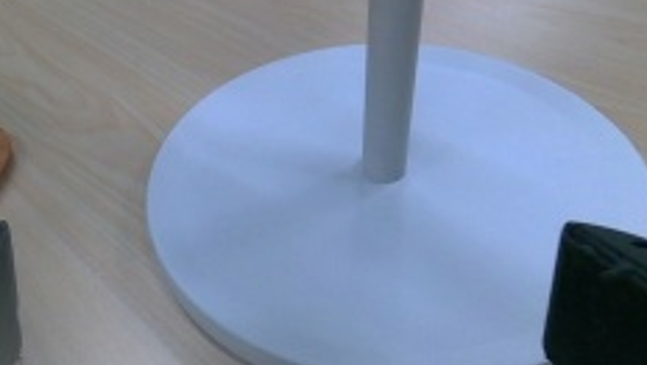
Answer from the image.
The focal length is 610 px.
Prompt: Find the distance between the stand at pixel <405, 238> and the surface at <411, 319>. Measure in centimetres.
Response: 3.8 cm

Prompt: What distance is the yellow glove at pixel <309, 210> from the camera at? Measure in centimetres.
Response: not in frame

